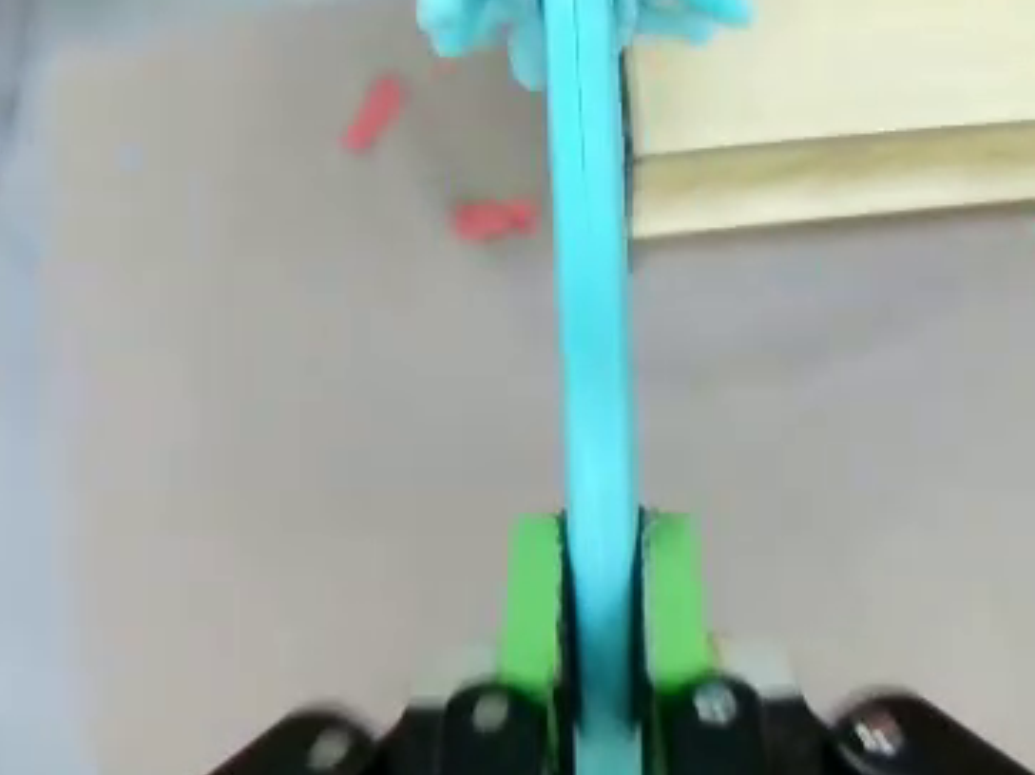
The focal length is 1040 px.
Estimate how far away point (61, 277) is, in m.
0.664
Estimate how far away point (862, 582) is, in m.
0.611
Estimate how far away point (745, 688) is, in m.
0.110
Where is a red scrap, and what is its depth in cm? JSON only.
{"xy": [386, 98], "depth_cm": 66.1}
